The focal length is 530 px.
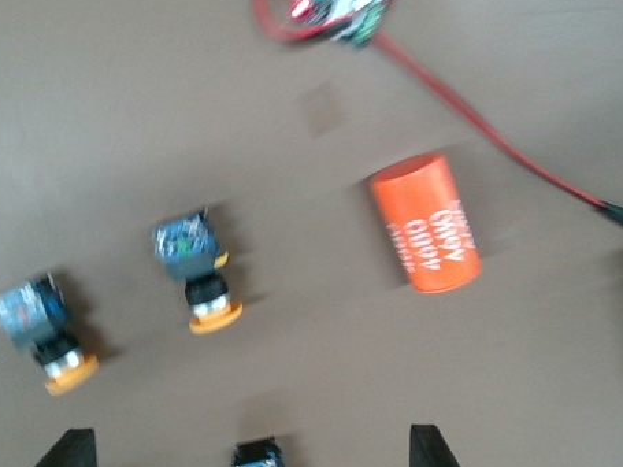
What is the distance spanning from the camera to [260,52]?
0.34m

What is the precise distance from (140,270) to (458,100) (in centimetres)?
24.8

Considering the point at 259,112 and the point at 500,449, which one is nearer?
the point at 259,112

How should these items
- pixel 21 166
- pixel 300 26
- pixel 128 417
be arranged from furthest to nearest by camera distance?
1. pixel 128 417
2. pixel 21 166
3. pixel 300 26

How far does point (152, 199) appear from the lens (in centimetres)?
36.4

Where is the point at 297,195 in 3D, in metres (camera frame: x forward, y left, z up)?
(0.365, 0.010, 0.026)

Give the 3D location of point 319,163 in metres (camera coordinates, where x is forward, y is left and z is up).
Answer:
(0.359, -0.005, 0.047)

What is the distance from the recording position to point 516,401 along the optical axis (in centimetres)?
40.8

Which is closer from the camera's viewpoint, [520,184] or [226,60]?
[226,60]

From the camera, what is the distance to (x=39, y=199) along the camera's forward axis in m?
0.36

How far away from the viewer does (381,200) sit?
337 mm

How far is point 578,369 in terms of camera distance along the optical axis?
401mm

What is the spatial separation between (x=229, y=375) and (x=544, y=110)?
0.29 metres

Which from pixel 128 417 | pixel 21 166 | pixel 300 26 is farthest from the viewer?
pixel 128 417

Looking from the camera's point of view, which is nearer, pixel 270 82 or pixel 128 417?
pixel 270 82

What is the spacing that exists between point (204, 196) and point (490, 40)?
212mm

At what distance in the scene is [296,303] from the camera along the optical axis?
1.266ft

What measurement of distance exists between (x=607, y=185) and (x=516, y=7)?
134 mm

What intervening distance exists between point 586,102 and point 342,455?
1.022 ft

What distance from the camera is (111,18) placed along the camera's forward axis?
13.05 inches

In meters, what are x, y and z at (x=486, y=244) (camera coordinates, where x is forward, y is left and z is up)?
(0.376, -0.122, -0.008)

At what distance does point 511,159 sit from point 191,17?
229 millimetres

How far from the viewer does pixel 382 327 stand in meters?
0.39
